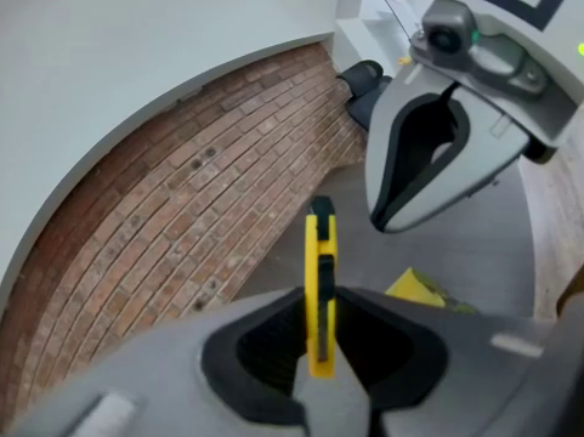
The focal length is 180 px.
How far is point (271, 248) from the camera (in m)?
0.762
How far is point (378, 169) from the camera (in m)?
0.123
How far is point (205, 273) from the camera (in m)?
0.606
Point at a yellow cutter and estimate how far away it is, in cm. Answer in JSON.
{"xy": [318, 256], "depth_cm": 10.8}
